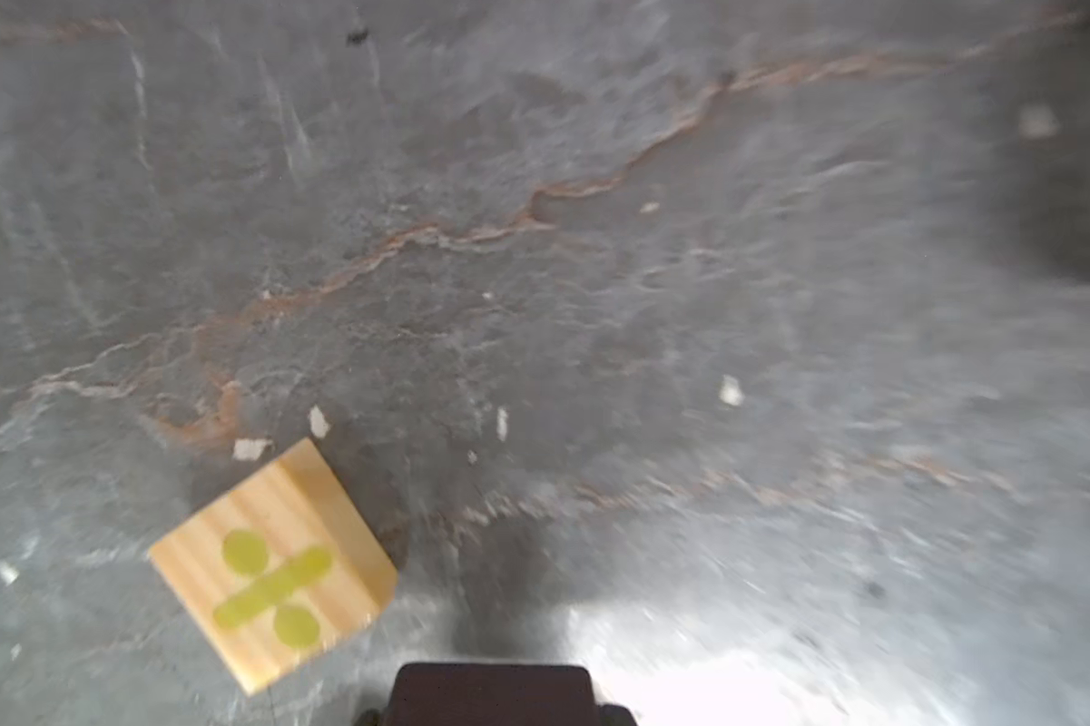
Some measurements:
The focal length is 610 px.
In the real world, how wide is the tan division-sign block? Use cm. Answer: 3.3 cm
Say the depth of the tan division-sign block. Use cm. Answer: 10.2 cm
